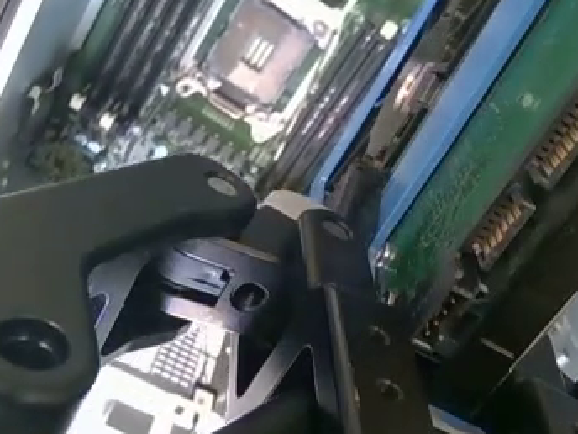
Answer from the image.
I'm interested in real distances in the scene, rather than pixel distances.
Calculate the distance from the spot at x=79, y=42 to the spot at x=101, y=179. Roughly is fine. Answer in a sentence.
The direct distance between the spot at x=79, y=42 and the spot at x=101, y=179 works out to 39 cm.
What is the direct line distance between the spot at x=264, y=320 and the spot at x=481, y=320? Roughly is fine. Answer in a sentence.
The 3D distance between the spot at x=264, y=320 and the spot at x=481, y=320 comes to 4 cm.
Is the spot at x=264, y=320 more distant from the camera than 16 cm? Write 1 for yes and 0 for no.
0
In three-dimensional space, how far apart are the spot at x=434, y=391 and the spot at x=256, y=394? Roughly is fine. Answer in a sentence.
Measured point to point, the spot at x=434, y=391 and the spot at x=256, y=394 are 3 cm apart.
